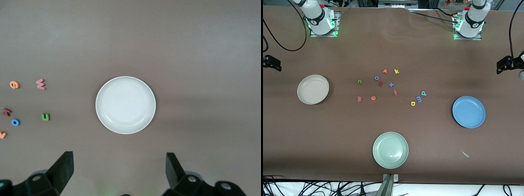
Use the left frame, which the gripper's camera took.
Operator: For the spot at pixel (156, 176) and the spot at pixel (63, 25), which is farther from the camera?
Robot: the spot at pixel (156, 176)
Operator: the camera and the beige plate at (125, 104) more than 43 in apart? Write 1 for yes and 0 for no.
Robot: 0
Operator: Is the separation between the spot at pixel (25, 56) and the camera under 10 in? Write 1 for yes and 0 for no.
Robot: 0
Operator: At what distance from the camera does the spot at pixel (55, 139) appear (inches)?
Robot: roughly 22.7 in
